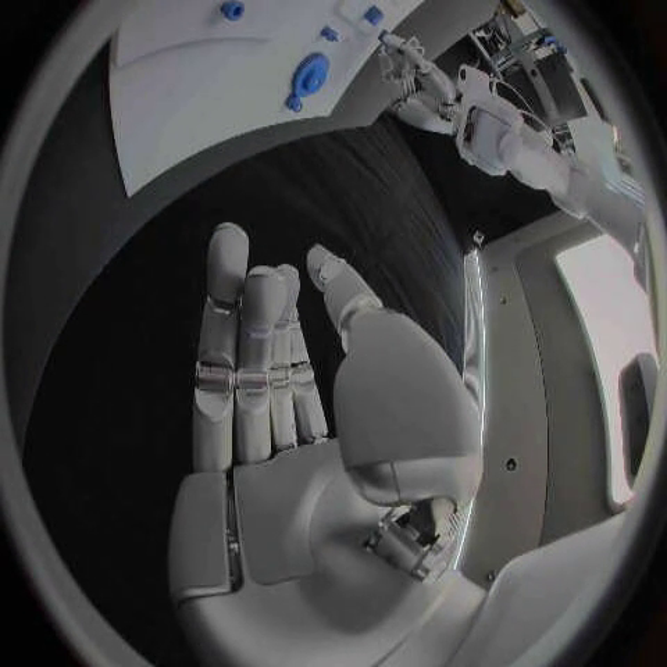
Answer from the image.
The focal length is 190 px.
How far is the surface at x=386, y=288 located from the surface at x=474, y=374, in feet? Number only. 4.3
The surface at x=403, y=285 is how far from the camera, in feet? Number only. 3.9
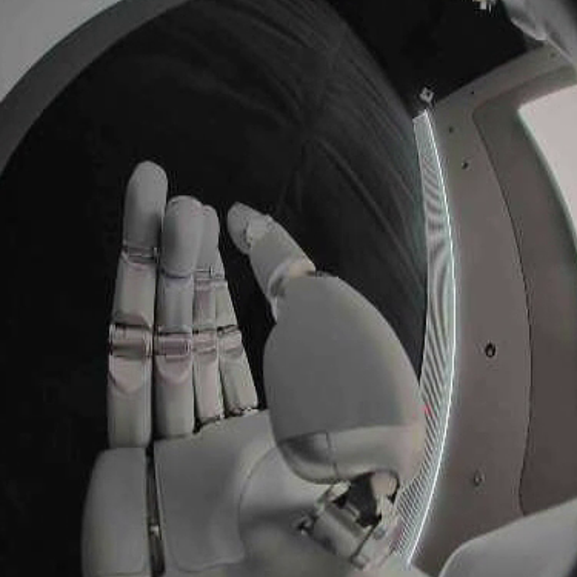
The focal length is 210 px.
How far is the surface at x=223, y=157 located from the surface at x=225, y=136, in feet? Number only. 0.3
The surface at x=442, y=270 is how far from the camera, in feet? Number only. 5.0
